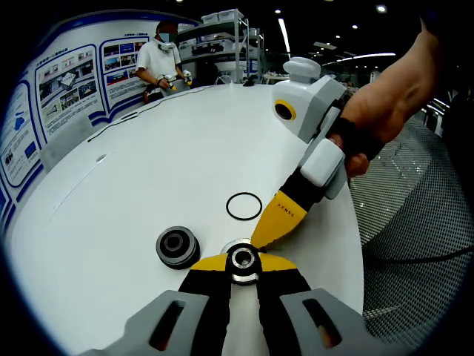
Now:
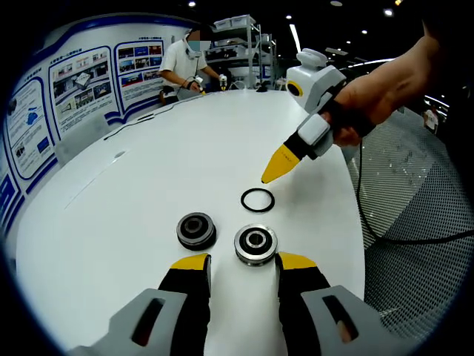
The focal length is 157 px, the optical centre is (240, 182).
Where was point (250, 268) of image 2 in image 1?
[238, 287]
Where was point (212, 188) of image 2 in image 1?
[194, 194]
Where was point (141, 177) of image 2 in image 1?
[121, 183]
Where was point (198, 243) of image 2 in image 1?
[179, 263]
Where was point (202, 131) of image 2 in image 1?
[185, 129]
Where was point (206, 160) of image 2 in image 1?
[188, 162]
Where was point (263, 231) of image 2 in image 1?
[251, 248]
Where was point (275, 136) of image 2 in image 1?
[262, 133]
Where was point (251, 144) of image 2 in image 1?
[237, 142]
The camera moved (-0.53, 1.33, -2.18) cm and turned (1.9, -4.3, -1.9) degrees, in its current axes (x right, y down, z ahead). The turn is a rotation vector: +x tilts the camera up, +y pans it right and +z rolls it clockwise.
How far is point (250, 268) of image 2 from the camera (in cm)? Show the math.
Match in image 1: (238, 287)
Lens distortion: too large to triangulate
Depth by eye: about 13.6 cm
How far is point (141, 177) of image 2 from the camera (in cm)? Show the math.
Match in image 1: (121, 183)
Lens distortion: too large to triangulate
Depth by eye: about 26.9 cm
